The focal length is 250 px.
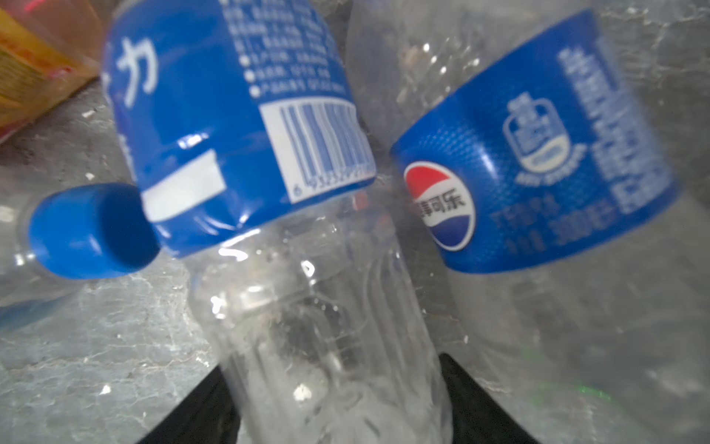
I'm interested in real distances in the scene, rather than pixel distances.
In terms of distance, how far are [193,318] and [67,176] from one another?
0.084m

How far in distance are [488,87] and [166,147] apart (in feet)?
0.224

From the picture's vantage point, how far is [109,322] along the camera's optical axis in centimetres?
12.0

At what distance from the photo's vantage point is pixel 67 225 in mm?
74

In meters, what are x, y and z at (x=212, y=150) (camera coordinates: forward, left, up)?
(0.049, 0.025, 0.013)

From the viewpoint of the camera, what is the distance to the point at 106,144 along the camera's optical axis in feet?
0.367

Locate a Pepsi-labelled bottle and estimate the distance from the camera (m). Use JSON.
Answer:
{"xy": [538, 173], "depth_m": 0.052}

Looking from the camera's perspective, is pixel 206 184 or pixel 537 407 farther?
pixel 537 407

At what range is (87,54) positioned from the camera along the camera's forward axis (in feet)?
0.319

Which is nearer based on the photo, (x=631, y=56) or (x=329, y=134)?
(x=329, y=134)

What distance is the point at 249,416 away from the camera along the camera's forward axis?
0.062 meters

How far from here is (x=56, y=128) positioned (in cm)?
11.2

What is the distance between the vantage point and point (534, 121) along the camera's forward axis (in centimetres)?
5.1

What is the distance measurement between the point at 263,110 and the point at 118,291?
0.125 metres

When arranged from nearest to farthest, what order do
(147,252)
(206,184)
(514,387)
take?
(206,184) < (147,252) < (514,387)

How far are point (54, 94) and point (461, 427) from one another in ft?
0.620

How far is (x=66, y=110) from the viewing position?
111mm

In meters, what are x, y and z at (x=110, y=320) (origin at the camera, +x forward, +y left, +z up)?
(0.120, 0.110, -0.045)
